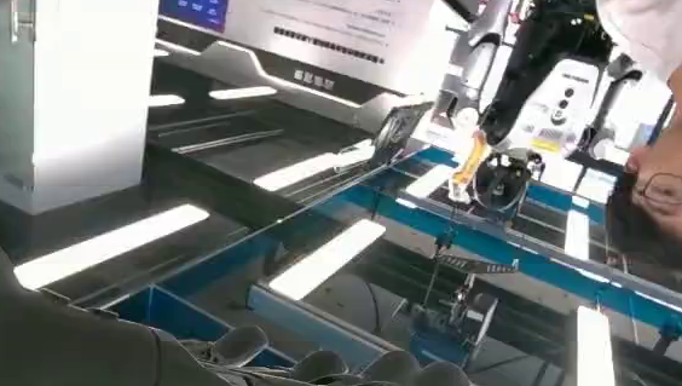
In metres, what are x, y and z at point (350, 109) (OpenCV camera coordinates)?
(0.122, -1.198, 7.690)

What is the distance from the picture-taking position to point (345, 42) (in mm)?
7448

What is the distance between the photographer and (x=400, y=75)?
7.25 meters

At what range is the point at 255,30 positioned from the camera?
26.231 feet

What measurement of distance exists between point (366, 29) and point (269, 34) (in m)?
1.57

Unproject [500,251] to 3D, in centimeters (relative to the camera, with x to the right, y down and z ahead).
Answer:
(141.3, 52.3, 468.4)

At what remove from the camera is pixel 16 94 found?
300.8 cm

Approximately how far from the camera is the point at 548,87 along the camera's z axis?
6.113ft

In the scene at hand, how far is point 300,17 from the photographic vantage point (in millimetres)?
7645

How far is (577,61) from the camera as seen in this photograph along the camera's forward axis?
1.84m

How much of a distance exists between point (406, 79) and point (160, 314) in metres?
5.54

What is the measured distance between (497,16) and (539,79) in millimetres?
264

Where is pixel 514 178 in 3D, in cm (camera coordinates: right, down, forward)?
(69.9, -5.6, 214.6)

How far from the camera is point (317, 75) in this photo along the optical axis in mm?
7768

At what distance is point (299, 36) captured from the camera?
25.318ft

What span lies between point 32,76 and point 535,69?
262.3 cm

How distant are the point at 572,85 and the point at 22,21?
2771mm
